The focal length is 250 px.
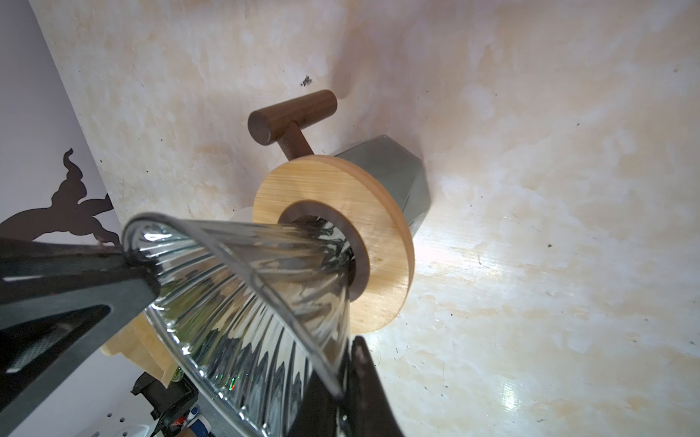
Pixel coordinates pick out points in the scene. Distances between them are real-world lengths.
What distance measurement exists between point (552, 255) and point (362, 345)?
0.173 m

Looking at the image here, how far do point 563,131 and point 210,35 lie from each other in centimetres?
31.5

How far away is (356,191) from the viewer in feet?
0.380

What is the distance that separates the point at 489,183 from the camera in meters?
0.186

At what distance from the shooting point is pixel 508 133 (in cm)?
16.9

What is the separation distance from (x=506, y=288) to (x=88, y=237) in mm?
799

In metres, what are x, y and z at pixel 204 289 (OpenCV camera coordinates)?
(-0.073, 0.033, 0.125)

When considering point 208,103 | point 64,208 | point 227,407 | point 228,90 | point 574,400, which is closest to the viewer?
point 227,407

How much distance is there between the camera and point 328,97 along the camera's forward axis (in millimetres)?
185

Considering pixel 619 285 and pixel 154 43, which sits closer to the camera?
pixel 619 285

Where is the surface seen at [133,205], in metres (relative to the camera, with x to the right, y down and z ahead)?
(-0.425, -0.025, 0.479)

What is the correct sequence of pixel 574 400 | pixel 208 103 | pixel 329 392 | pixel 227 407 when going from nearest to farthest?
pixel 329 392
pixel 227 407
pixel 574 400
pixel 208 103

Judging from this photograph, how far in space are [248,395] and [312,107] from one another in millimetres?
162

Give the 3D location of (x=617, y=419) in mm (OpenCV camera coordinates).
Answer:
(210, 148, 211)

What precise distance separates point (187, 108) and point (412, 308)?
34.5 cm

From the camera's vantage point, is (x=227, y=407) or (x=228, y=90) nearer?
(x=227, y=407)

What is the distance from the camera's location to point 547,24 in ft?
0.464

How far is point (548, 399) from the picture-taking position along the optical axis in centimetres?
23.2

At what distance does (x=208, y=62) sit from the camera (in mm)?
261

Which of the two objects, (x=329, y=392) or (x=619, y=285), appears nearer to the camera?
(x=329, y=392)

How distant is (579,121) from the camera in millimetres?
152

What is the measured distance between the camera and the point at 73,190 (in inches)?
20.33

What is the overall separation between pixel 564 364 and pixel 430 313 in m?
0.106
